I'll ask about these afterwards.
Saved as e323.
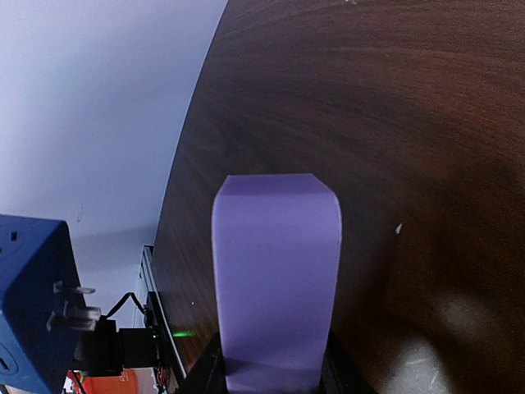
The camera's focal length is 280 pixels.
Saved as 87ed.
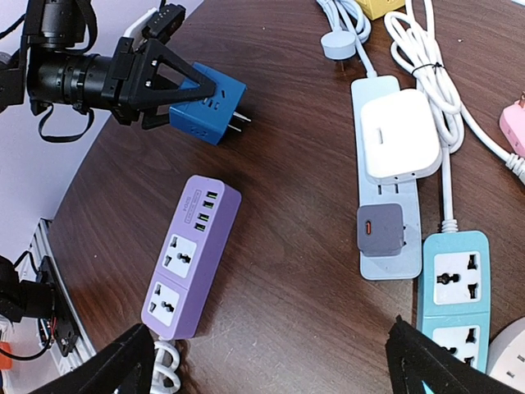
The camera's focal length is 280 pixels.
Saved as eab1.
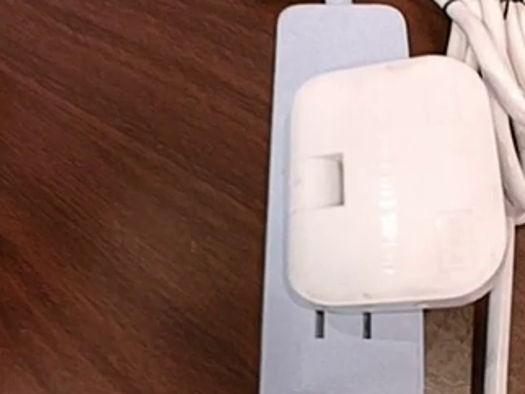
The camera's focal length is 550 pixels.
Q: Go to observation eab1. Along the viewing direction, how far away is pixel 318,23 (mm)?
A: approximately 181mm
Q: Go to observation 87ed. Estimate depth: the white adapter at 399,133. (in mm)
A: approximately 175mm
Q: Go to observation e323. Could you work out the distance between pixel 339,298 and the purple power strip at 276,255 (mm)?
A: approximately 88mm
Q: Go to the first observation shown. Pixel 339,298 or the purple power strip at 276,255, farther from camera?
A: pixel 339,298
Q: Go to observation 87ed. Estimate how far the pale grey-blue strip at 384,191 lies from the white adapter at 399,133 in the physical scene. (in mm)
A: approximately 44mm
